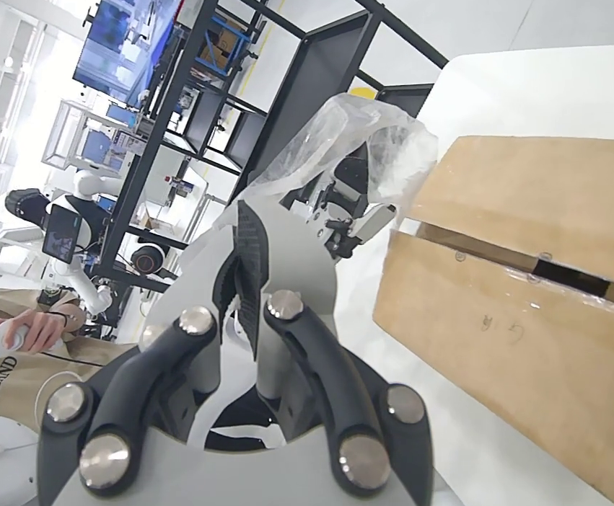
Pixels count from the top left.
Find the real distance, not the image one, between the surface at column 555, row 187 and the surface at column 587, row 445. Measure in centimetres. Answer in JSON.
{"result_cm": 20}
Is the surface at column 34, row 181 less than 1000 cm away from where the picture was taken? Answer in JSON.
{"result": true}
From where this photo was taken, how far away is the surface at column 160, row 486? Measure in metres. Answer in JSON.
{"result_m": 0.06}
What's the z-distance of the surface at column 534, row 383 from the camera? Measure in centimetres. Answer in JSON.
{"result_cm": 30}
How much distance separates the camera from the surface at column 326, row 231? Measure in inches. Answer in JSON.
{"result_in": 17}
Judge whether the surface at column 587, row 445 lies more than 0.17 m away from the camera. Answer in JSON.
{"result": true}
